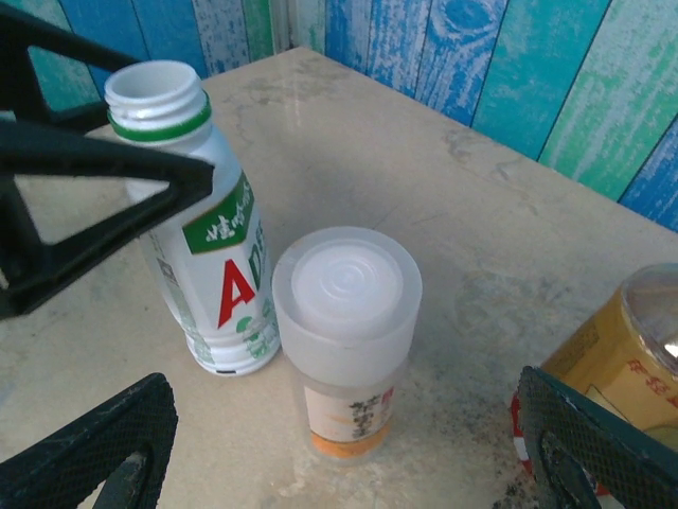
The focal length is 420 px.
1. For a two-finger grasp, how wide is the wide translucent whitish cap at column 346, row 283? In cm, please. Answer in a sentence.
That'd be about 5.3 cm.
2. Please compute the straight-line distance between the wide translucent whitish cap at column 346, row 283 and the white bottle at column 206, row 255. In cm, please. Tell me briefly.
Close to 8.1 cm.
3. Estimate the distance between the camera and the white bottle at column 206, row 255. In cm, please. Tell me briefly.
About 20.0 cm.
